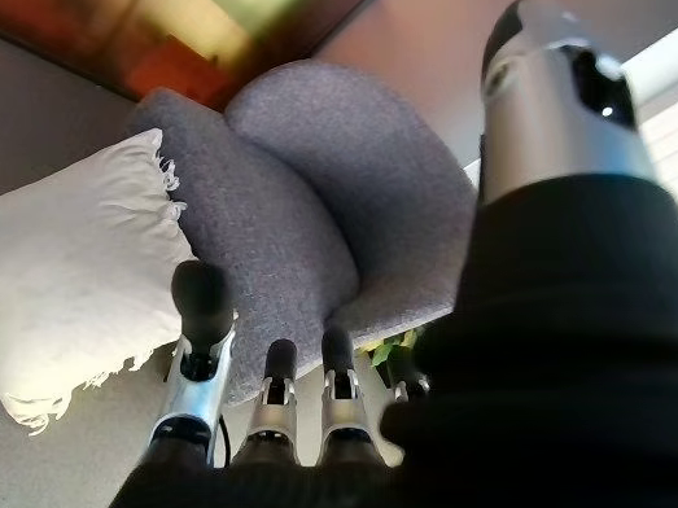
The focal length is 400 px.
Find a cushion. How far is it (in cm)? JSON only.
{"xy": [71, 276], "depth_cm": 60.3}
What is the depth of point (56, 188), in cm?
65.4
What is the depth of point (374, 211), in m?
1.18
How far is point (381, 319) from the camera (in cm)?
76.1
